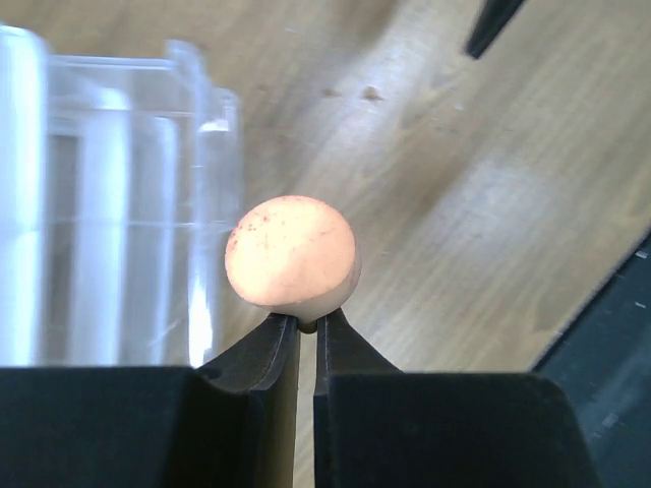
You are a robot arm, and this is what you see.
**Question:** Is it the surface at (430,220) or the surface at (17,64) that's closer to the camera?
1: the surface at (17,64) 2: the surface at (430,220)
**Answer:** 1

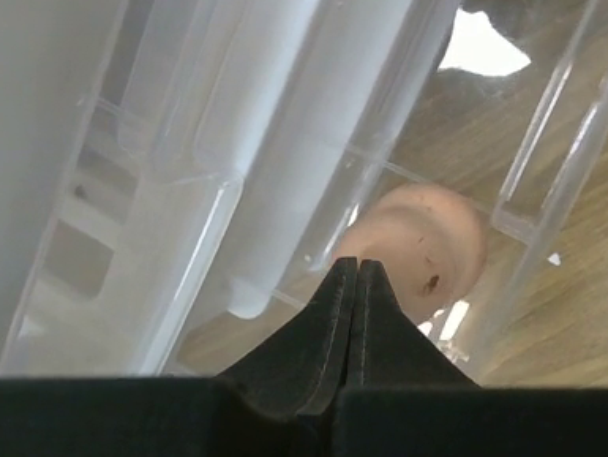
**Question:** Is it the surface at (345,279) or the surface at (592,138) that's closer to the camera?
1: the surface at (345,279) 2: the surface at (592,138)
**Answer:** 1

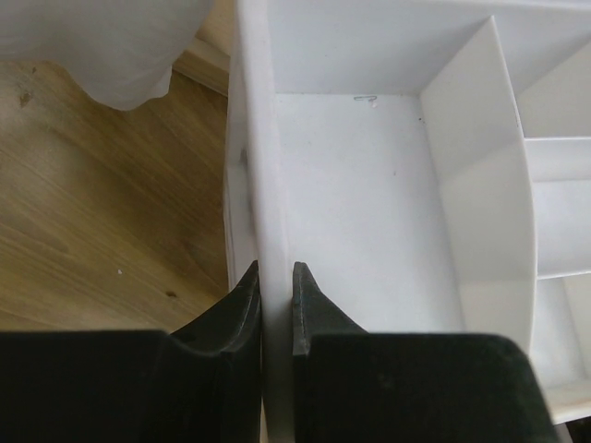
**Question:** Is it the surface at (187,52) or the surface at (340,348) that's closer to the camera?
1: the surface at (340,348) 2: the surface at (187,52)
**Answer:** 1

